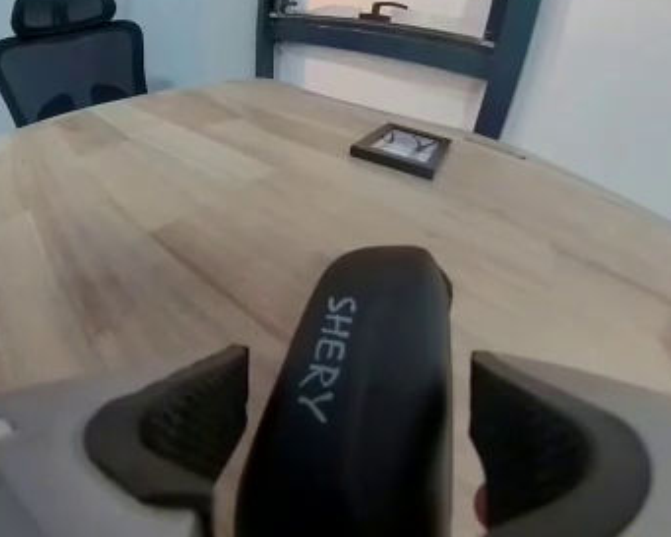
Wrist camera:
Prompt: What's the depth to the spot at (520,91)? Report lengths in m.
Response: approx. 0.644m

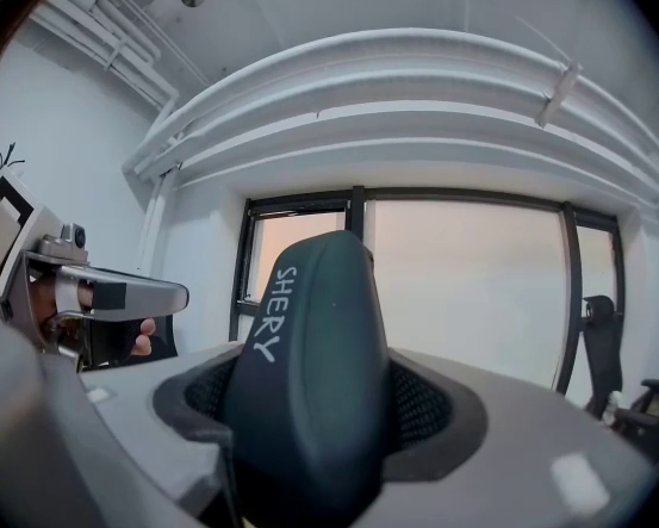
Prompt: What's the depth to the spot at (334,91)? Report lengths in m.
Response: approx. 0.646m

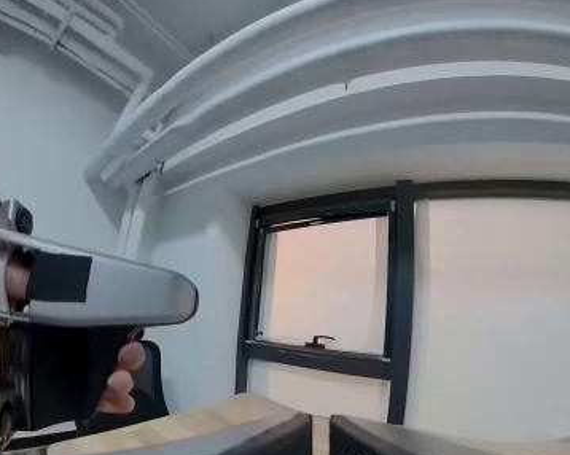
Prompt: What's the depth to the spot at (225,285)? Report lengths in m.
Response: approx. 1.349m

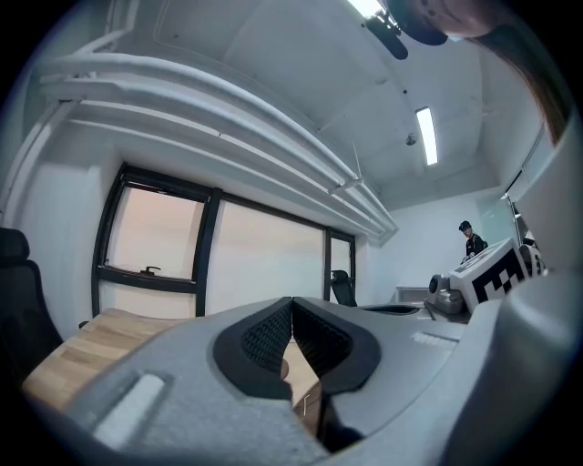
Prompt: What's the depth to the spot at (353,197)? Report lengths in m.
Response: approx. 1.684m

